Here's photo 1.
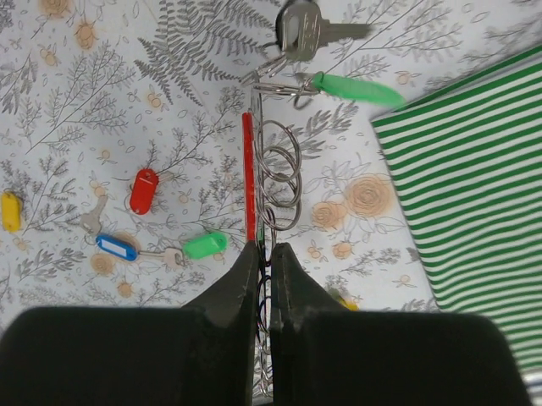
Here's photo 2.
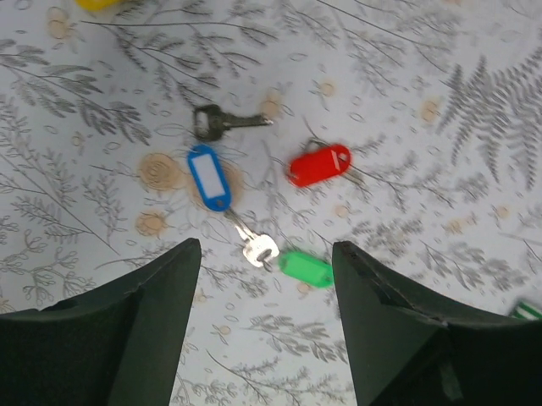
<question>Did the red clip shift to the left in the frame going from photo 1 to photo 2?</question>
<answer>no</answer>
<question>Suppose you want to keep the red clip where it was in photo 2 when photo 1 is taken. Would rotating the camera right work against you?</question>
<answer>yes</answer>
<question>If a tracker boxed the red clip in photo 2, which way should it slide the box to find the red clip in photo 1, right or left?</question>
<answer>left</answer>
